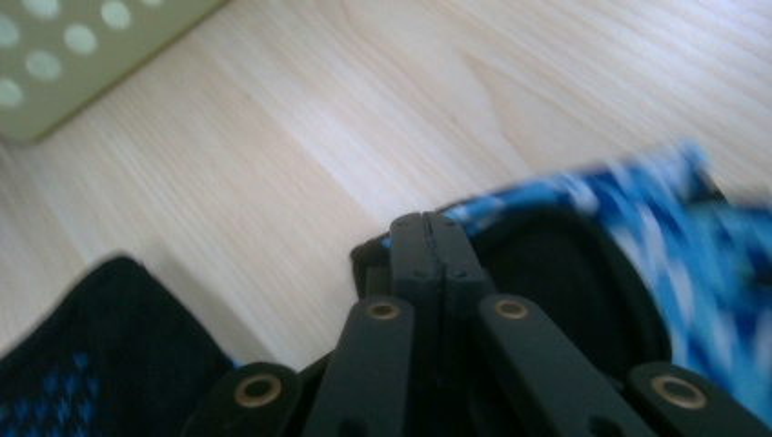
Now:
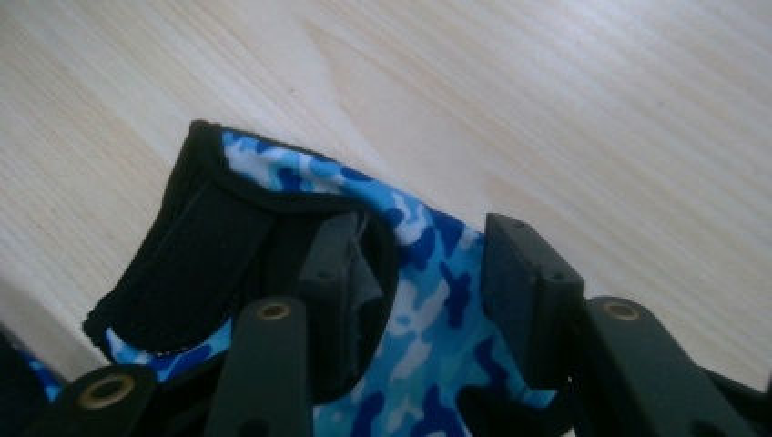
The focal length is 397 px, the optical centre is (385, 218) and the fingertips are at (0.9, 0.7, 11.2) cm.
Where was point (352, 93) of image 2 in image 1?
[515, 124]
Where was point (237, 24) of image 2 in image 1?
[402, 58]
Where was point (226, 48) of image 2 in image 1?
[394, 81]
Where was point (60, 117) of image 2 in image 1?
[247, 141]
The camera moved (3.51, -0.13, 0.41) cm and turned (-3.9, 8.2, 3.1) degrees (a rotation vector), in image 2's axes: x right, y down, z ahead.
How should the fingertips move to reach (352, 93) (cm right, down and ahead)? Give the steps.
Same point in image 1: (515, 124)
Lens distortion: small
With the camera's turn undone = (515, 124) rotated by (3.9, -8.2, -3.1) degrees = (451, 93)
Parallax in x = 451 − 352 = 99 px
Pixels from centre = 451 − 385 = 66 px
Depth = (focal length × move right − pixels from centre × move ahead) / parallax = (397 × 3.51 − 66 × 0.41) / 99 = (1393.47 − 27.06) / 99 = 1366.41 / 99 = 13.8 cm
Right of the camera = (x − centre x) × depth / focal length = (352 − 385) × 13.8 / 397 = -1.1 cm
Down from the camera = (y − centre y) × depth / focal length = (93 − 218) × 13.8 / 397 = -4.3 cm
From the fingertips = (right, down, depth) − fingertips = (-1.1, -4.3, 13.8) − (0.9, 0.7, 11.2) = (-2.0, -5.0, 2.6) cm
Is that point where the fingertips would close? no
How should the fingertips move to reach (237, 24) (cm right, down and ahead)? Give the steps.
Same point in image 1: (402, 58)
Lens distortion: small
With the camera's turn undone = (402, 58) rotated by (3.9, -8.2, -3.1) degrees = (335, 25)
Parallax in x = 335 − 237 = 98 px
Pixels from centre = 335 − 385 = -50 px
Depth = (focal length × move right − pixels from centre × move ahead) / parallax = (397 × 3.51 − (-50) × 0.41) / 98 = (1393.47 − (-20.5)) / 98 = 1413.97 / 98 = 14.4 cm
Right of the camera = (x − centre x) × depth / focal length = (237 − 385) × 14.4 / 397 = -5.4 cm
Down from the camera = (y − centre y) × depth / focal length = (24 − 218) × 14.4 / 397 = -7.0 cm
From the fingertips = (right, down, depth) − fingertips = (-5.4, -7.0, 14.4) − (0.9, 0.7, 11.2) = (-6.3, -7.7, 3.2) cm
Is that point where the fingertips would close? no
